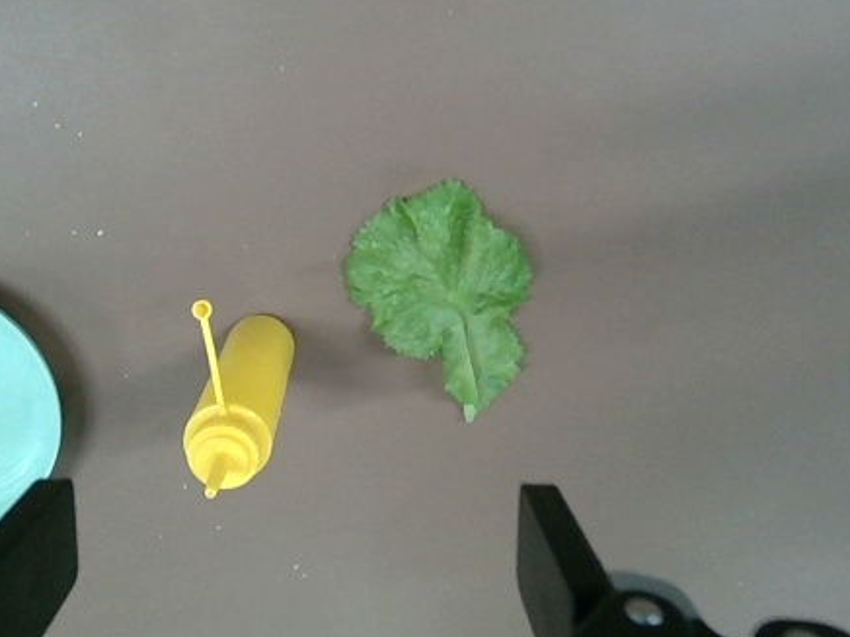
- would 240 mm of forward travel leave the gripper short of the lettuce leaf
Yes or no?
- Yes.
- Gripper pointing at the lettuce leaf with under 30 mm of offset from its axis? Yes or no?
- No.
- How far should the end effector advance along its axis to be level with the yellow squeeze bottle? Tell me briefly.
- Approx. 220 mm.
